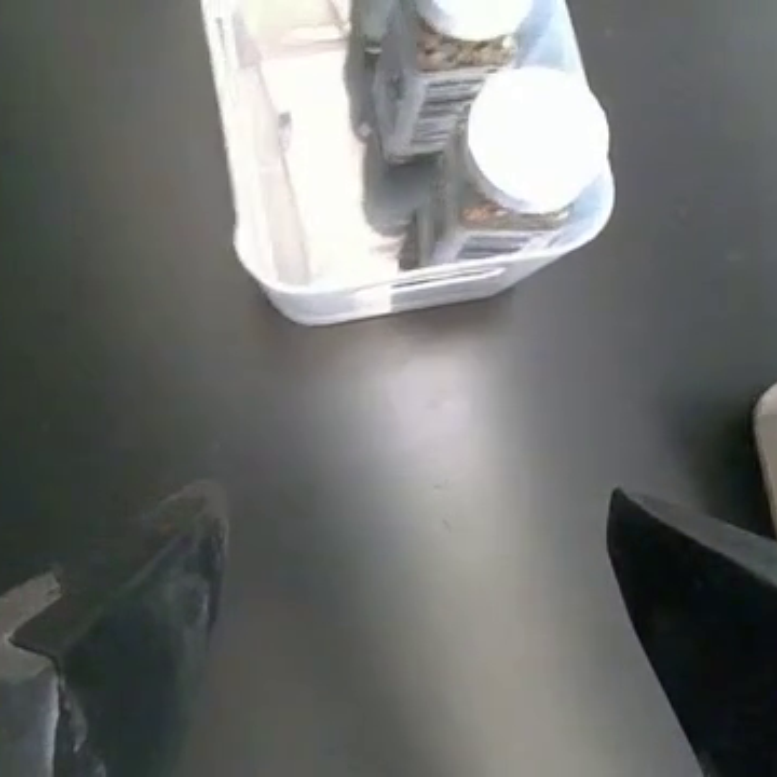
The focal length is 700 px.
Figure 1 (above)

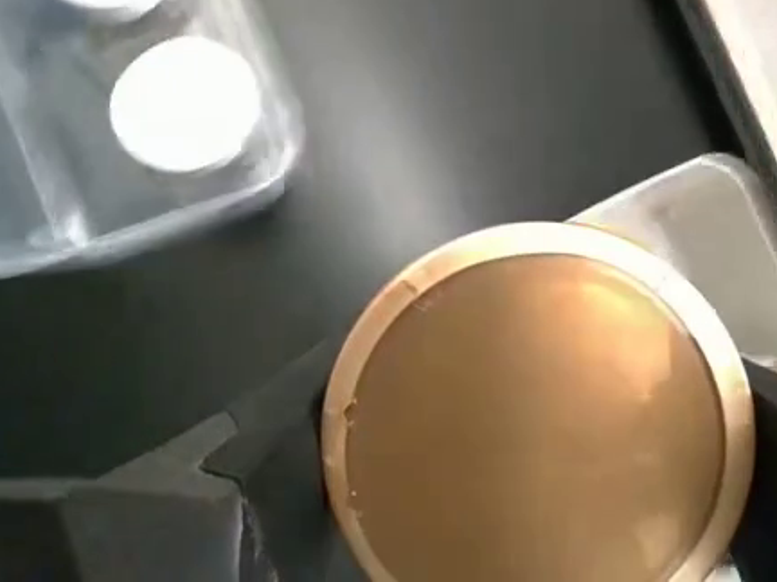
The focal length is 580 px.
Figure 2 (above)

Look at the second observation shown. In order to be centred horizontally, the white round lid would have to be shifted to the right.
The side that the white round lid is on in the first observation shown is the right.
